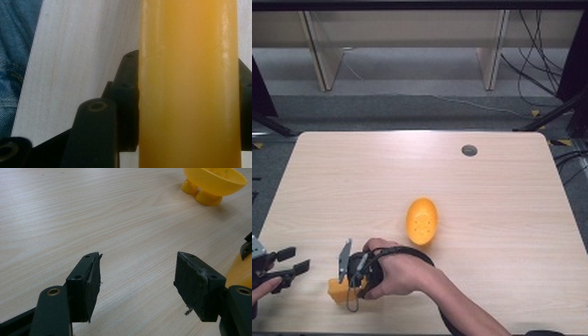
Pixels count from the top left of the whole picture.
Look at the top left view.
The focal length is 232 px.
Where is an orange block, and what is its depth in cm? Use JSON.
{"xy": [188, 52], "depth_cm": 7.1}
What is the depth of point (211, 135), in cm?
6.9
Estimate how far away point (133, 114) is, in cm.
7.6
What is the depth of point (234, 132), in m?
0.07
